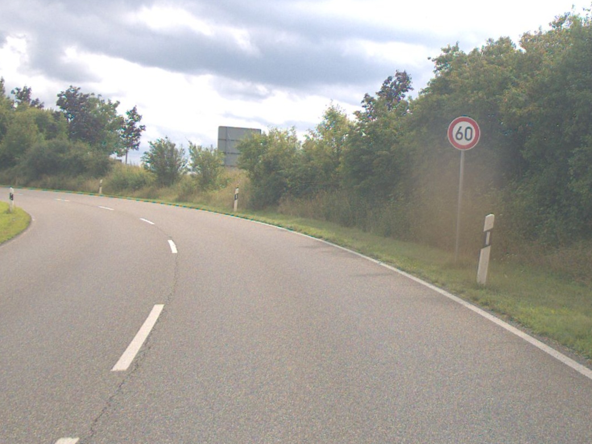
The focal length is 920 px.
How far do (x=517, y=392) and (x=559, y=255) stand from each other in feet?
33.4

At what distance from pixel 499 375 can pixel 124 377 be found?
115 inches

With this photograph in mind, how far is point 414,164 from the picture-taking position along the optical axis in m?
27.1

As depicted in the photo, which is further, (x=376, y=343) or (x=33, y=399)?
(x=376, y=343)

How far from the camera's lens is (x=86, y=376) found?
7.42 meters

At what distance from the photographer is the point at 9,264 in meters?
17.1

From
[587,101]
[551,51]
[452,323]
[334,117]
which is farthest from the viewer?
[334,117]

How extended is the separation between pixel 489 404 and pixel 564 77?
13675mm

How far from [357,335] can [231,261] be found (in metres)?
8.33

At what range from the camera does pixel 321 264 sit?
1667 cm

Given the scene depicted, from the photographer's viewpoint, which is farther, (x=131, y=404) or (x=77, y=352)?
(x=77, y=352)

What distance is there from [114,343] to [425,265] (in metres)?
7.96

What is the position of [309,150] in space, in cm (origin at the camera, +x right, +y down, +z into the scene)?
(58, -284, 3794)

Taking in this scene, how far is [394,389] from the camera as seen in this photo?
6.86 metres

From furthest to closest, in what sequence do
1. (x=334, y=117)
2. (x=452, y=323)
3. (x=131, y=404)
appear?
(x=334, y=117)
(x=452, y=323)
(x=131, y=404)

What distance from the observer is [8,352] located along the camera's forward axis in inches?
336

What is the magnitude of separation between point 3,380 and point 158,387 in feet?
4.42

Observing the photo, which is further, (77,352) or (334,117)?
(334,117)

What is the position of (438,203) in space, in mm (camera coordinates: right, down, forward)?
(3658, -438, 23378)

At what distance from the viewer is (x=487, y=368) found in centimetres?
748

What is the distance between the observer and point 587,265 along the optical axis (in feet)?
50.7

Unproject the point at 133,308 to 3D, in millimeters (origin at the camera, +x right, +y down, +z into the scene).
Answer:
(-1913, 970, 11050)

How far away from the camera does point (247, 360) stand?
25.7 ft
